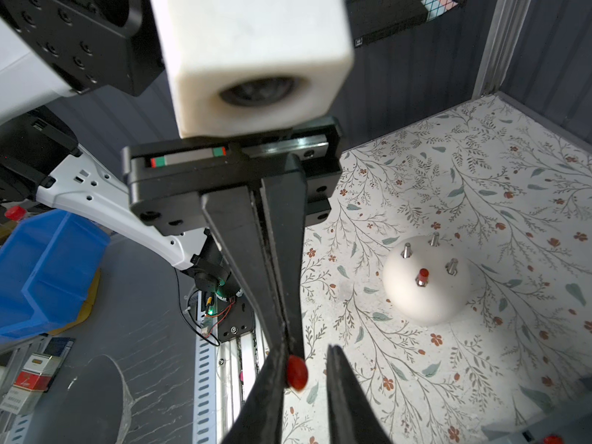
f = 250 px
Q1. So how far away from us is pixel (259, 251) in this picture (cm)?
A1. approximately 10.6 centimeters

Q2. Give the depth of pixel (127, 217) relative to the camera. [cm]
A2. approximately 32.6 centimeters

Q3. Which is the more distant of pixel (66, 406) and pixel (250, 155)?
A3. pixel (66, 406)

